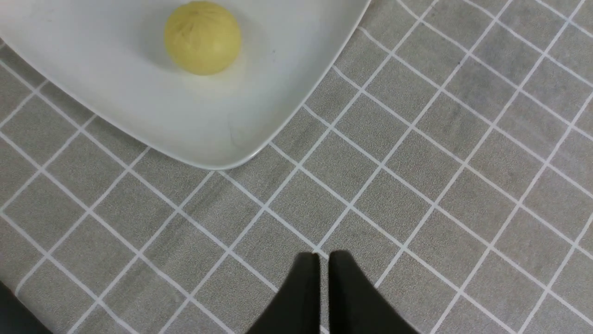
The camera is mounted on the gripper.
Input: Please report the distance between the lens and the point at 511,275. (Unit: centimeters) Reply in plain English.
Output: The point at 511,275 lies at roughly 30.6 cm from the camera.
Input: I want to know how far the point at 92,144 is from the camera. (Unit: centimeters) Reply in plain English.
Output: Seen from the camera, the point at 92,144 lies at a depth of 31.8 cm.
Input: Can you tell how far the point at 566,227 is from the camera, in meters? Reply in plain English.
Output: The distance from the camera to the point at 566,227 is 0.316 m.
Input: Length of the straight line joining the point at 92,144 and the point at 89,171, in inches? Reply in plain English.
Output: The Euclidean distance from the point at 92,144 to the point at 89,171 measures 0.8 in.
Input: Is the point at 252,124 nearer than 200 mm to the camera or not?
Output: no
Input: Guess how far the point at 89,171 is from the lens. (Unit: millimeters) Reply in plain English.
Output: In camera coordinates, the point at 89,171 has a depth of 313 mm.
